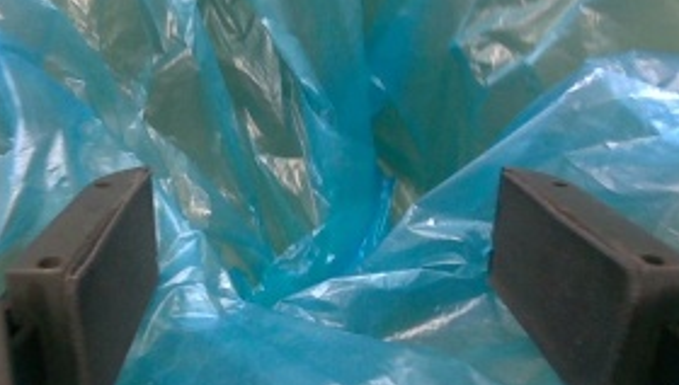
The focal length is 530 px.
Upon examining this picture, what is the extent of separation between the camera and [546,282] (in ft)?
0.293

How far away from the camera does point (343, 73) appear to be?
0.684 feet

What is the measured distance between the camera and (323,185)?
232 mm

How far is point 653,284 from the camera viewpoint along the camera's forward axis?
7.1 cm

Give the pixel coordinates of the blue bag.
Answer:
(294, 59)

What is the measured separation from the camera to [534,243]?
9.2cm

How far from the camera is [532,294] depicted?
94mm

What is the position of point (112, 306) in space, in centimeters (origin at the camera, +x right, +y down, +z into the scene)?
(-3.4, 1.7, 7.7)

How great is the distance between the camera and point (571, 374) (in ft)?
0.276

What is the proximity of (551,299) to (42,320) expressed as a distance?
0.247ft

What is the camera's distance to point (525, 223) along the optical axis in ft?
0.310

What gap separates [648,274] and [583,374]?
20mm

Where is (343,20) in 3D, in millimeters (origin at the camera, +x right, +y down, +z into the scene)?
(1, -64, 194)
